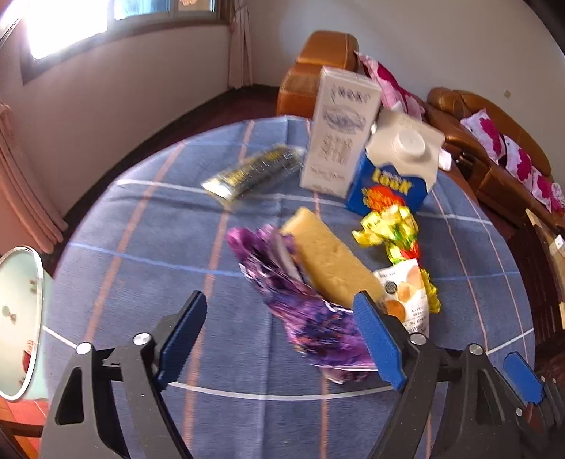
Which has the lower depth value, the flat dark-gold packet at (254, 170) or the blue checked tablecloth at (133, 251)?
The blue checked tablecloth.
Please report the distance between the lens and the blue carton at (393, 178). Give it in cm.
About 18.9 cm.
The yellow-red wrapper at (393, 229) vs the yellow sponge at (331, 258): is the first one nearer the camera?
Nope.
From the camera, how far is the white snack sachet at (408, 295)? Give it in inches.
About 5.9 in.
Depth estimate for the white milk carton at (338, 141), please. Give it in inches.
About 7.8 in.
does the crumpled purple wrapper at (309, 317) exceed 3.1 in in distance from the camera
Yep.
